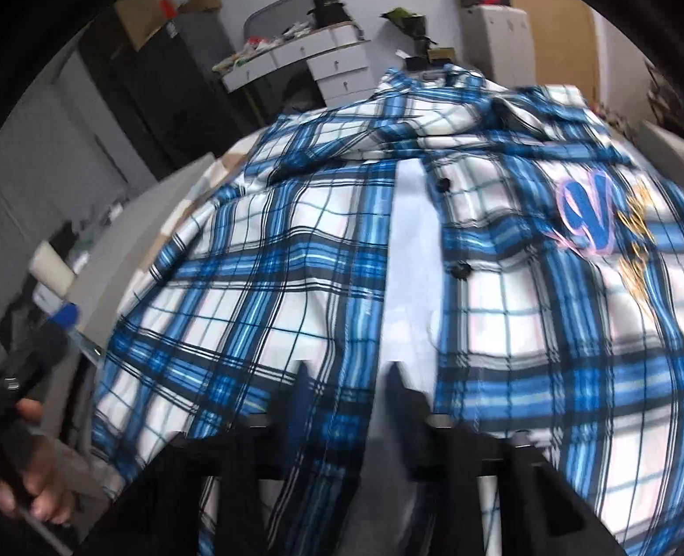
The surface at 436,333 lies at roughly 12.7 cm from the camera.
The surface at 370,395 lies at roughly 11.9 cm from the camera.
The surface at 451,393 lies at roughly 10.6 cm from the camera.
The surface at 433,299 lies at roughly 13.8 cm from the camera.
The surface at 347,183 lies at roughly 21.0 cm from the camera.
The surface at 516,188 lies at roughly 14.3 cm from the camera.
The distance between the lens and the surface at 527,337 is 10.5 cm.
